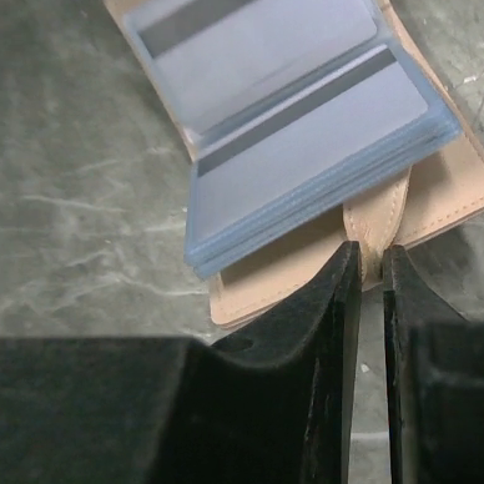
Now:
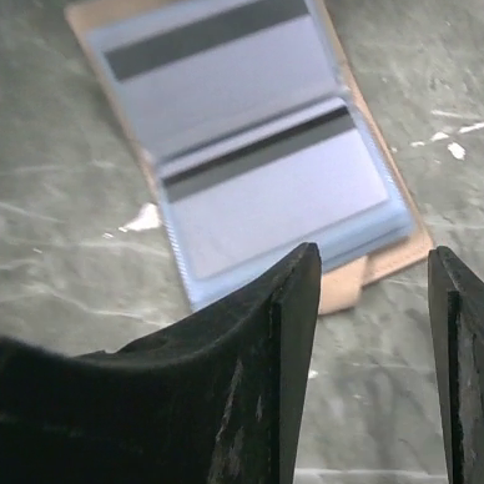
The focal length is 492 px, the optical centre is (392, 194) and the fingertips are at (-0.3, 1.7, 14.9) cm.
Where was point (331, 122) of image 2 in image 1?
[372, 61]
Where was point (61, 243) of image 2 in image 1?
[129, 232]
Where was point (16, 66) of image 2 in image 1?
[70, 74]
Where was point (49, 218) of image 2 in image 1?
[115, 210]
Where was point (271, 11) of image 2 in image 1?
out of view
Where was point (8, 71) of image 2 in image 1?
[63, 80]
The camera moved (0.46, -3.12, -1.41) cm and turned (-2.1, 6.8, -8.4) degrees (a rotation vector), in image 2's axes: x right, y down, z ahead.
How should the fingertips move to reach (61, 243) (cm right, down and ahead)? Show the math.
Match in image 1: (129, 232)
Lens distortion: small
With the camera's turn undone = (129, 232) rotated by (2.1, -6.8, 8.4) degrees = (47, 170)
Shift in y = 170 - 243 = -73 px
Pixels from centre = 170 - 194 = -24 px
Depth = (focal length * move down - pixels from centre * move ahead) / shift = (492 * (-3.12) - (-24) * (-1.41)) / (-73) = (-1535.04 - 33.84) / (-73) = -1568.88 / (-73) = 21.5 cm
Right of the camera = (x - centre x) * depth / focal length = (61 - 392) * 21.5 / 492 = -14.5 cm
Down from the camera = (y - centre y) * depth / focal length = (243 - 194) * 21.5 / 492 = 2.1 cm
From the fingertips = (right, down, depth) - fingertips = (-14.5, 2.1, 21.5) - (-0.3, 1.7, 14.9) = (-14.2, 0.4, 6.6) cm
Between the fingers? no
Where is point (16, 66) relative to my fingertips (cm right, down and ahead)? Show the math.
Match in image 1: (70, 74)
Lens distortion: small
With the camera's turn undone = (70, 74) rotated by (2.1, -6.8, 8.4) degrees = (0, -12)
Shift in y = -12 - 66 = -78 px
Pixels from centre = -12 - 194 = -206 px
Depth = (focal length * move down - pixels from centre * move ahead) / shift = (492 * (-3.12) - (-206) * (-1.41)) / (-78) = (-1535.04 - 290.46) / (-78) = -1825.5 / (-78) = 23.4 cm
Right of the camera ~ -18.1 cm
Down from the camera ~ -6.2 cm
From the fingertips = (right, down, depth) - fingertips = (-18.1, -6.2, 23.4) - (-0.3, 1.7, 14.9) = (-17.8, -7.9, 8.5) cm
Between the fingers? no
